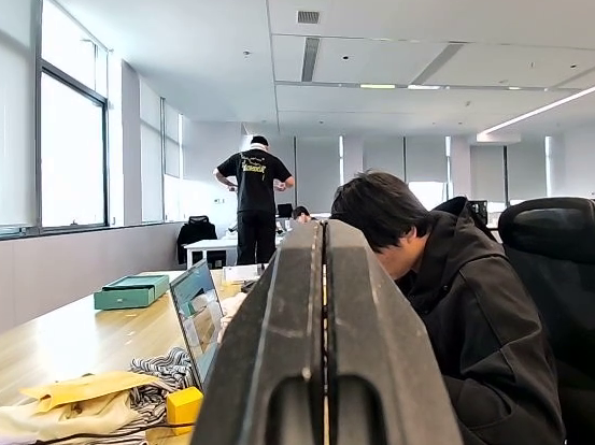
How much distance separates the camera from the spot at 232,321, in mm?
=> 64
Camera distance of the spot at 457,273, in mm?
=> 622
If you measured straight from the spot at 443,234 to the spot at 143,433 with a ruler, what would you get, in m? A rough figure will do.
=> 0.66
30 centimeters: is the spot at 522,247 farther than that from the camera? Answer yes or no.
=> Yes.
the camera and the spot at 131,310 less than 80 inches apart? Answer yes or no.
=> Yes.
